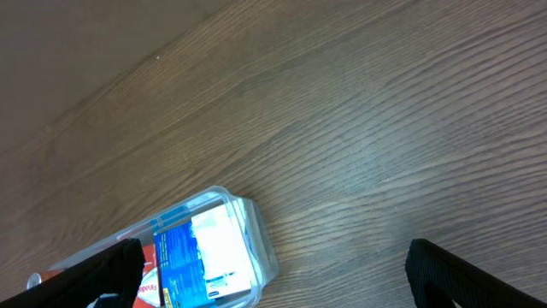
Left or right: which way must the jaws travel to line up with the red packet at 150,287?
Left
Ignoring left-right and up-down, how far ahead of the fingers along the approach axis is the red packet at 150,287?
21.1 centimeters
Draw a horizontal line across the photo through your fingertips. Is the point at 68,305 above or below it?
Below
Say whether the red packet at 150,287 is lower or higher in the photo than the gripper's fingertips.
Lower
